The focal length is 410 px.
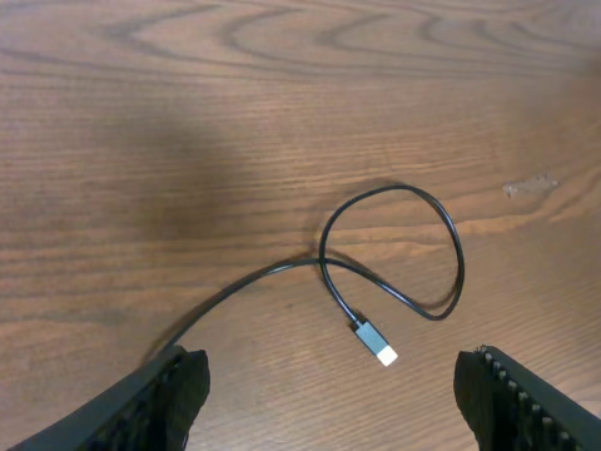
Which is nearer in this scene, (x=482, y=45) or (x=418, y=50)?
(x=418, y=50)

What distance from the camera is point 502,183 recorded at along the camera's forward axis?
422 mm

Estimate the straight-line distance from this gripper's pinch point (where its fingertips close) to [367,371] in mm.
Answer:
234

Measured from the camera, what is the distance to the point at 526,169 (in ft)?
1.441

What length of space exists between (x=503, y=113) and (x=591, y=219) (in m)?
0.159

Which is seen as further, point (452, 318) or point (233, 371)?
point (452, 318)

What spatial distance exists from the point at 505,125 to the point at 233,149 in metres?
0.318

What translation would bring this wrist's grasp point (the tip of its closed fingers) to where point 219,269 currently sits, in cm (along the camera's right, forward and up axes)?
(-6.7, 21.7, 0.0)

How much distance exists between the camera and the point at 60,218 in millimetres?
297

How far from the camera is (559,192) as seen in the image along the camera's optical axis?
44.1 cm

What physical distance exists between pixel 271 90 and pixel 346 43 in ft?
0.380

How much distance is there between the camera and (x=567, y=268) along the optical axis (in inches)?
15.83

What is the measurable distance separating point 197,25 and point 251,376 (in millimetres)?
318

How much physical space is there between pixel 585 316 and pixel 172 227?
40.0 cm

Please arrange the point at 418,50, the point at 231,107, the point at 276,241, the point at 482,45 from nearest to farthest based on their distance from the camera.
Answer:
1. the point at 276,241
2. the point at 231,107
3. the point at 418,50
4. the point at 482,45

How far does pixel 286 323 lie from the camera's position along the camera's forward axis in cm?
30.9

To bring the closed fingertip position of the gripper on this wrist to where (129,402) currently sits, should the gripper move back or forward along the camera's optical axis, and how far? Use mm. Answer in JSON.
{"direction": "back", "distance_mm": 21}

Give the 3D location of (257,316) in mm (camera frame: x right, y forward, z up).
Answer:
(-31, 306, -67)

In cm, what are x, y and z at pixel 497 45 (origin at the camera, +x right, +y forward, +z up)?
(25.8, 51.0, 23.5)

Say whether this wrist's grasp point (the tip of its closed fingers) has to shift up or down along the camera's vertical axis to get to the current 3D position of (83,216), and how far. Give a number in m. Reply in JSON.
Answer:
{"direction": "up", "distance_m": 0.040}

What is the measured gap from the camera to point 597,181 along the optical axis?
46.6 centimetres

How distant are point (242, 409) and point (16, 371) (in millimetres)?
138

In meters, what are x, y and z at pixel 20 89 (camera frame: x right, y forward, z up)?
(-0.211, 0.325, 0.103)

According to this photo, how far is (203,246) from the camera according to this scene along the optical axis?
31.5cm

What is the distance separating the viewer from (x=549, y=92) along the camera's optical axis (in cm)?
50.4

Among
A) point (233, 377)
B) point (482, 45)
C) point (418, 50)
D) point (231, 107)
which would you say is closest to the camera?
point (233, 377)

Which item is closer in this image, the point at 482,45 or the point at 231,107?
the point at 231,107
